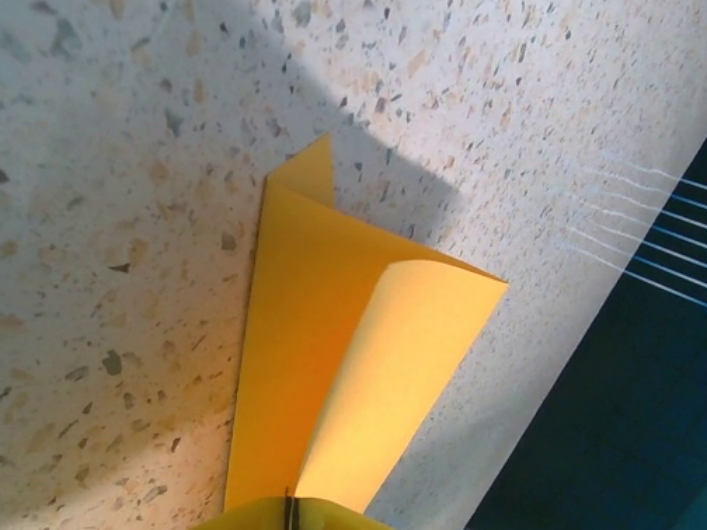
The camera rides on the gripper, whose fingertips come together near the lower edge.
Estimate the distance between the camera and the paper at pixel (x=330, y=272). Roughly is fine.

9 cm.

For the paper, give the up-or-down offset from the gripper's boresight in the wrist image. Roughly is fine.

4 cm up.

